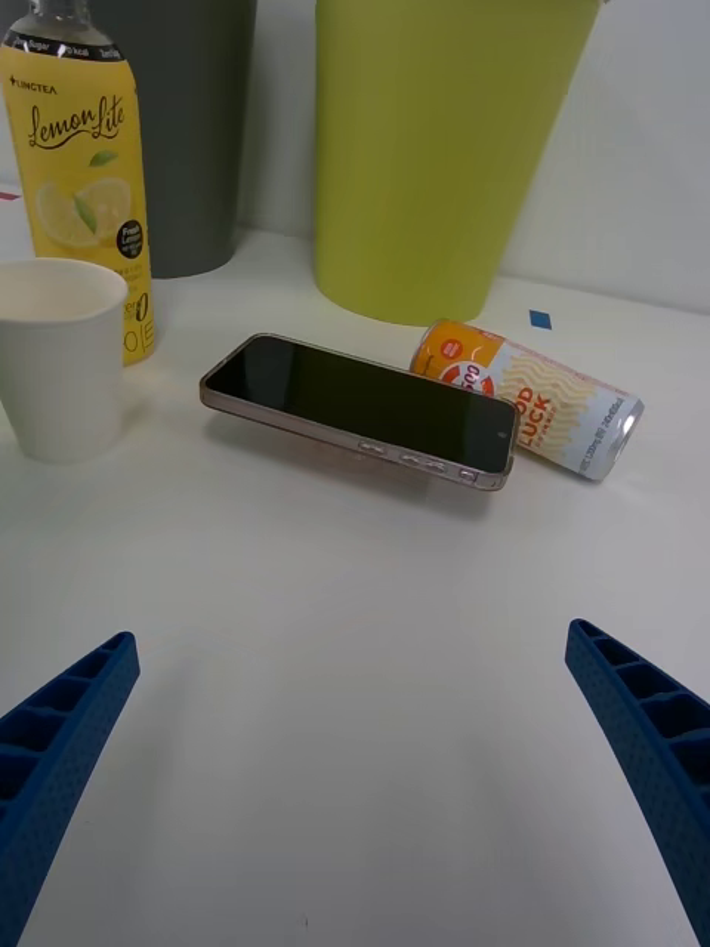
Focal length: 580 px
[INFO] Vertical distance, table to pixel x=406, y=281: 36 mm
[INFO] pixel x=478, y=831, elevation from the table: 0 mm
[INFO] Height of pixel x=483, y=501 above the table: 0 mm
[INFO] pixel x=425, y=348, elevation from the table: 41 mm
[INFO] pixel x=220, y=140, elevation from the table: 105 mm
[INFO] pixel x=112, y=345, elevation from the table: 61 mm
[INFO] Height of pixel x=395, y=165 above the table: 118 mm
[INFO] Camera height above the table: 199 mm
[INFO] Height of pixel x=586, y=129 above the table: 143 mm
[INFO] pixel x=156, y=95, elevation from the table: 134 mm
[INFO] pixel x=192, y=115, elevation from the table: 123 mm
